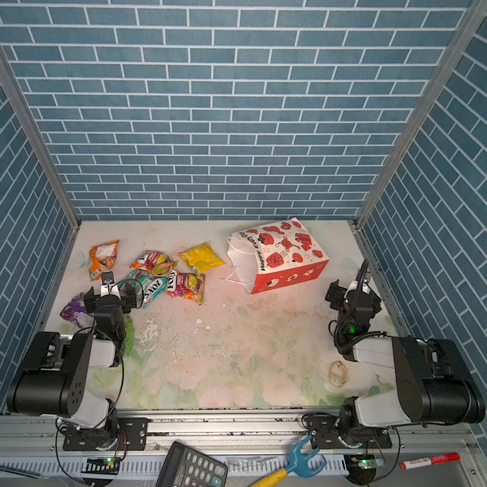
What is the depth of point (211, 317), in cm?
97.2
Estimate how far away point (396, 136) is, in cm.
99.9
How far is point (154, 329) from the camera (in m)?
0.942
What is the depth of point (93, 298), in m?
0.825
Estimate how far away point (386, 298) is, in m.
1.046
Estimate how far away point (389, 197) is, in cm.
110.4
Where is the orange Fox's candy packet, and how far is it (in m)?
(156, 263), 1.058 m
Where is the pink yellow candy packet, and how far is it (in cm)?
(190, 285), 97.0 cm
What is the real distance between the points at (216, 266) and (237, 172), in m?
0.353
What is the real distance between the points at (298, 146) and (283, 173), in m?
0.112
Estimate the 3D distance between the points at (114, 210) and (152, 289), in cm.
45.1
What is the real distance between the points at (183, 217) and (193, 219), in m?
0.045
